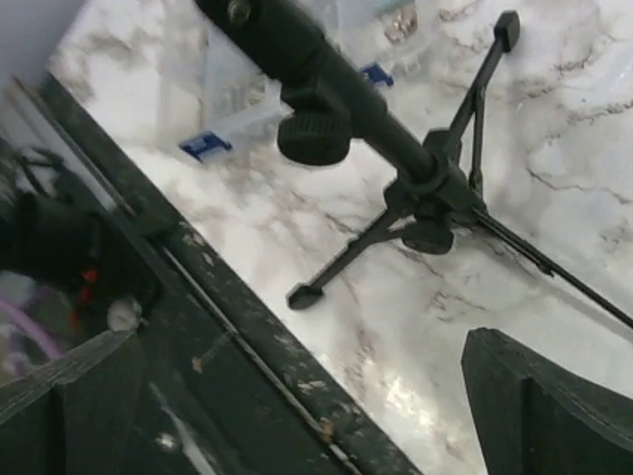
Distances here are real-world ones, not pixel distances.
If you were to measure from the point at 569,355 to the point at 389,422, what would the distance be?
0.306 ft

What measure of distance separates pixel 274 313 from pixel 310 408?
63mm

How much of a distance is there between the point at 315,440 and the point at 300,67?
215 mm

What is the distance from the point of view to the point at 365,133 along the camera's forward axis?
0.199m

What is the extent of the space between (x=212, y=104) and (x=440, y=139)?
226mm

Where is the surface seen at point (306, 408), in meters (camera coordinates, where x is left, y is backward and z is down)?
(0.006, -0.322, 0.096)

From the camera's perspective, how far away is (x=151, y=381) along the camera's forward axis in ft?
1.279

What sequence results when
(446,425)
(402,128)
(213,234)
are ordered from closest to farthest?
1. (402,128)
2. (446,425)
3. (213,234)

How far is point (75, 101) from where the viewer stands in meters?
0.568

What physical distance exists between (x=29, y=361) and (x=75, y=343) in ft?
0.204

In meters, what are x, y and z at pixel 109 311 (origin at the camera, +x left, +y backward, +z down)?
(0.153, -0.431, 0.055)

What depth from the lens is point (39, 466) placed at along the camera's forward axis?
9.4 centimetres

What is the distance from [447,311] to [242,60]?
9.48 inches

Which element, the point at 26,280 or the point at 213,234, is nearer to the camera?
the point at 213,234

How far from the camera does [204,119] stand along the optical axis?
43.2 cm

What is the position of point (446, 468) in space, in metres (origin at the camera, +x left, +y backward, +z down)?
(-0.061, -0.267, 0.108)

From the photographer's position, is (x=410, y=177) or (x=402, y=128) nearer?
(x=402, y=128)

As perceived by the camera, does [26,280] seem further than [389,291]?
Yes

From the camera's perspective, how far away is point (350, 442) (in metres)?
0.300

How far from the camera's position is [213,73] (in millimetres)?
434

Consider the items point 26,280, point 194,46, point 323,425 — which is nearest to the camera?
point 323,425

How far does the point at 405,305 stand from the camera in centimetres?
30.5

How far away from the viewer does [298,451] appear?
31.5cm
